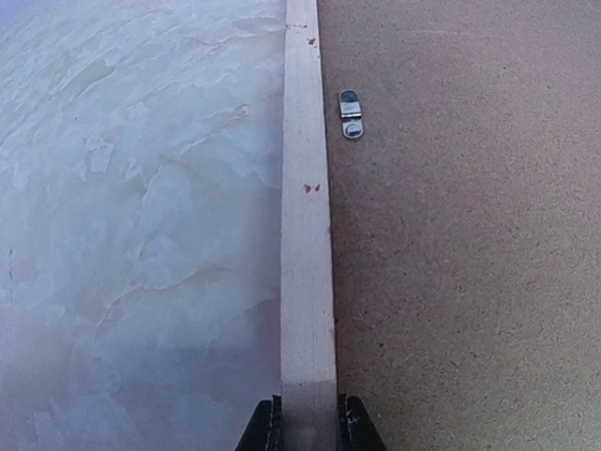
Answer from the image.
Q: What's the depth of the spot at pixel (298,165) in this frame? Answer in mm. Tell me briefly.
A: The spot at pixel (298,165) has a depth from the camera of 144 mm.
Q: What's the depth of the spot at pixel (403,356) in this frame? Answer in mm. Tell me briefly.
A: The spot at pixel (403,356) has a depth from the camera of 116 mm.
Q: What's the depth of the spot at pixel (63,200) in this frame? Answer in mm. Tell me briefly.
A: The spot at pixel (63,200) has a depth from the camera of 165 mm.
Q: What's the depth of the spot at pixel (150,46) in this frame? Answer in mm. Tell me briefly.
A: The spot at pixel (150,46) has a depth from the camera of 205 mm.
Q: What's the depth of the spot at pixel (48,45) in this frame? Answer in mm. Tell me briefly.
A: The spot at pixel (48,45) has a depth from the camera of 242 mm.
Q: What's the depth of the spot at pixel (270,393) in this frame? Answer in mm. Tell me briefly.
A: The spot at pixel (270,393) has a depth from the camera of 117 mm.
